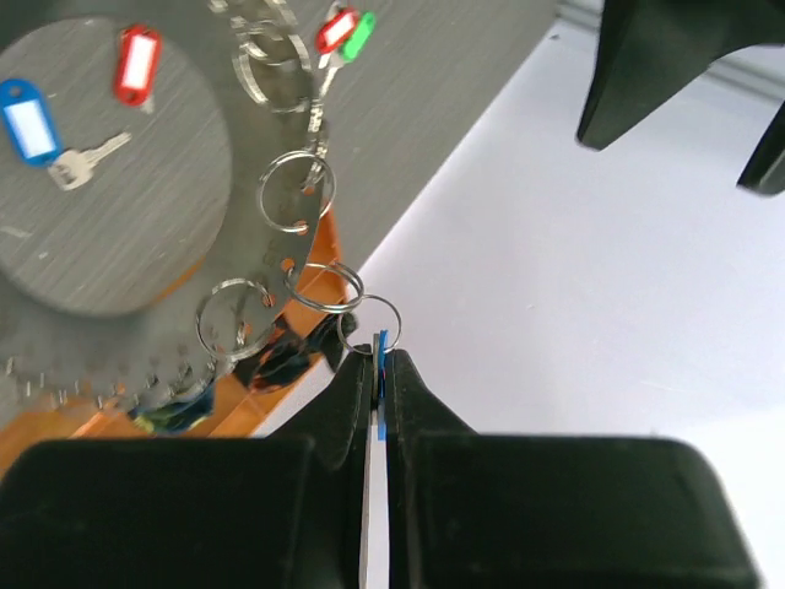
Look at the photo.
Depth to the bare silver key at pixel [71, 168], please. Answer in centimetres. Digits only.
29.4

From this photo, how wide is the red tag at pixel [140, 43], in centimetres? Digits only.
2.1

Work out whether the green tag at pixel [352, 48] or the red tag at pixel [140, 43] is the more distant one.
green tag

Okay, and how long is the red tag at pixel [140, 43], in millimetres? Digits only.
47

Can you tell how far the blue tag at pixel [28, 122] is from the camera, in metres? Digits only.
0.259

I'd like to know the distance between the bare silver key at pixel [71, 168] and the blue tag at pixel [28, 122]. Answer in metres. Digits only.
0.039

